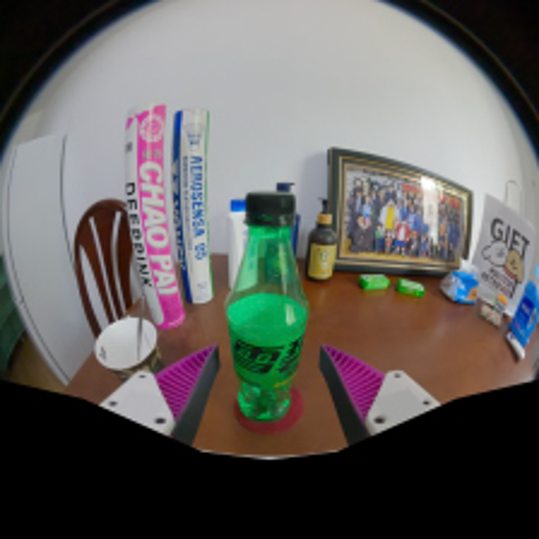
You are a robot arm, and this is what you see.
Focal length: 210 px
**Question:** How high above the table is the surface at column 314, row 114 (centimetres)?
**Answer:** It's 46.6 centimeters up.

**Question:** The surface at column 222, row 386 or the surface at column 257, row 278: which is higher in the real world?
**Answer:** The surface at column 257, row 278 is higher.

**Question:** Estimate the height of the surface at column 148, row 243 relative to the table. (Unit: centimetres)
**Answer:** It's 17.2 centimeters up.

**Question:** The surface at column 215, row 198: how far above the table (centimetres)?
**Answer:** Its height is 18.9 centimeters.

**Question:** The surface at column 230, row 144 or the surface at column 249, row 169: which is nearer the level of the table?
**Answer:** The surface at column 249, row 169 is lower.

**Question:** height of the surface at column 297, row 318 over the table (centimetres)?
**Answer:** Its height is 17.3 centimeters.

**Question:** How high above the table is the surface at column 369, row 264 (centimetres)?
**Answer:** Its height is 3.4 centimeters.

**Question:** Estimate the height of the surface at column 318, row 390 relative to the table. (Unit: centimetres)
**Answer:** It's 0.0 centimeters up.

